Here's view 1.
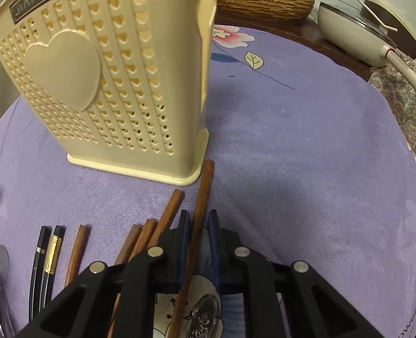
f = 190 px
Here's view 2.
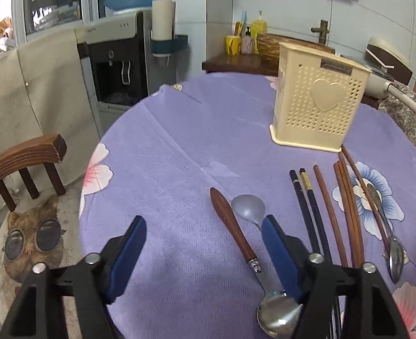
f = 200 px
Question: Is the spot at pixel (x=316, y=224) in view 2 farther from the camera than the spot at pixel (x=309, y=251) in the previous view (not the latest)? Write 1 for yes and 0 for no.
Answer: 1

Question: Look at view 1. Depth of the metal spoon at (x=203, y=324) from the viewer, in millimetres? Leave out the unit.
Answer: 89

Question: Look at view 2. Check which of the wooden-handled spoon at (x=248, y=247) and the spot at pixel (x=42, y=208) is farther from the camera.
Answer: spot at pixel (x=42, y=208)

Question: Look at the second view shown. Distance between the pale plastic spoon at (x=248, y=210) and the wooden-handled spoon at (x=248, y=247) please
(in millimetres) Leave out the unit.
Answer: 49

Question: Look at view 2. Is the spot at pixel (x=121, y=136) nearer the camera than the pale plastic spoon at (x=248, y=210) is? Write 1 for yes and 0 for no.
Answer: 0

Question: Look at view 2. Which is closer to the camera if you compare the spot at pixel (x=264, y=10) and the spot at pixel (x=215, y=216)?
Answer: spot at pixel (x=215, y=216)

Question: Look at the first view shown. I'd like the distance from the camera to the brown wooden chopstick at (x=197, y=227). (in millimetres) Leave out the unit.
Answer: 121

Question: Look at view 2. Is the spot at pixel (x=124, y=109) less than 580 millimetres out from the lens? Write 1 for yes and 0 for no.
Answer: 0

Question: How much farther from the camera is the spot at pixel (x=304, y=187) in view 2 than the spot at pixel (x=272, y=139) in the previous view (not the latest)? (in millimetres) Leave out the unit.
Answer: 73

